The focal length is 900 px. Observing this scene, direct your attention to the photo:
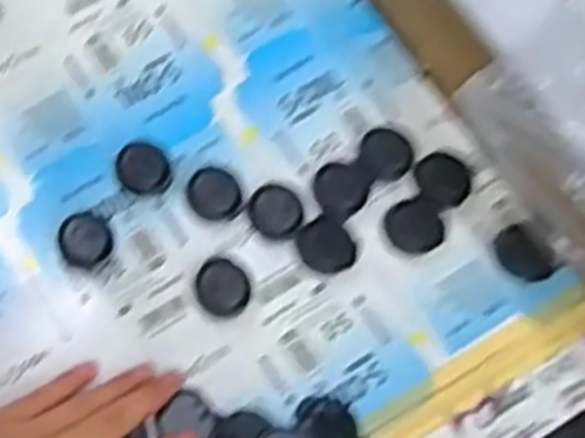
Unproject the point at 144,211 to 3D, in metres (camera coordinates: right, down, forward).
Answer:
(-0.077, -0.004, 0.468)

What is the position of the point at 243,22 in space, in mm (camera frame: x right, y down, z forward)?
(-28, -111, 510)

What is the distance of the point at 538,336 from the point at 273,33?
0.211 metres

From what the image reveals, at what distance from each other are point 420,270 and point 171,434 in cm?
15.6

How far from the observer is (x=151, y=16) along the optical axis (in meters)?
0.499

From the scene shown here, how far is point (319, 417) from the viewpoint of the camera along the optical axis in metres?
0.454

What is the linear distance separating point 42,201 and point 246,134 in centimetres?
11.6

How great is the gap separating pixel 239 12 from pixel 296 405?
0.218m

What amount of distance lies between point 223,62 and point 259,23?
0.032 metres

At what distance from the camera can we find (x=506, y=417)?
47.6 cm

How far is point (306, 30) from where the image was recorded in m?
0.518

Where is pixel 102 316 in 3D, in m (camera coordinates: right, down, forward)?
(-0.095, 0.050, 0.447)

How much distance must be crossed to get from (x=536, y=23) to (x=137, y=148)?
0.202 meters

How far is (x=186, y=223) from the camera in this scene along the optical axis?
1.546 ft

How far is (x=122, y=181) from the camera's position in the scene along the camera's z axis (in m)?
0.467

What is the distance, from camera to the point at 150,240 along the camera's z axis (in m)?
0.465

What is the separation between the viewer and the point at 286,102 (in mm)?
502

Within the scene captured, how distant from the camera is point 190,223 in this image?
472 mm
